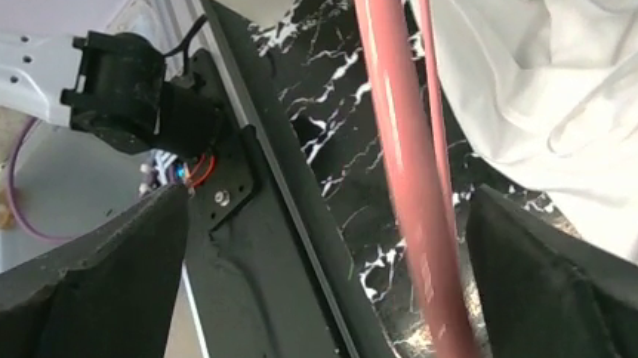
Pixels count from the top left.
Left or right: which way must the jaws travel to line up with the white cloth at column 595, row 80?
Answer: right
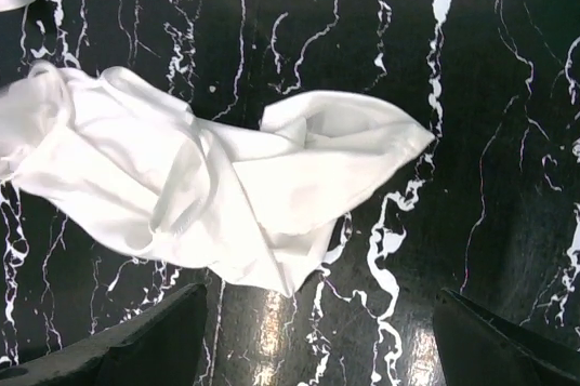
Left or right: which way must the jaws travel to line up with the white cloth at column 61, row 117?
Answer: left
